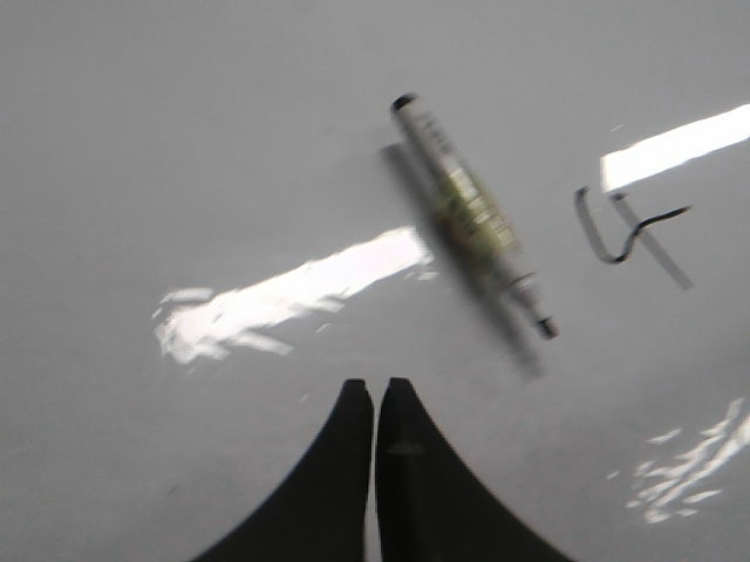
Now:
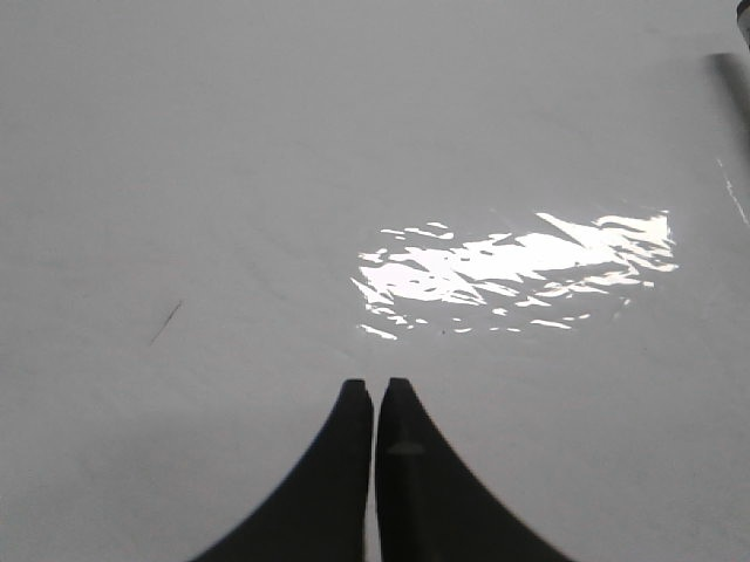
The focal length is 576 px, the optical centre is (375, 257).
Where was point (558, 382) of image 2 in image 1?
hidden
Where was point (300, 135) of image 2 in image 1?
out of view
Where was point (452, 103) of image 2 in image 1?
[144, 228]
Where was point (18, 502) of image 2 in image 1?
out of view
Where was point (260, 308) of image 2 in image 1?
out of view
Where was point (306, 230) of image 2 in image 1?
out of view
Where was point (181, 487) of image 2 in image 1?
out of view
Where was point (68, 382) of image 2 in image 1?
out of view
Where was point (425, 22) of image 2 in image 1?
[103, 140]
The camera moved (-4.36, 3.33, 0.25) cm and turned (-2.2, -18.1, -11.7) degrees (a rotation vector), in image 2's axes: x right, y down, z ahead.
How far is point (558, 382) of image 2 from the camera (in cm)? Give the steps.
Same point in image 1: hidden, so can't triangulate
Estimated depth ≈ 19.1 cm
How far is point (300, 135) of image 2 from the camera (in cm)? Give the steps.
Same point in image 1: out of view, so can't triangulate
Estimated depth ≈ 23.4 cm
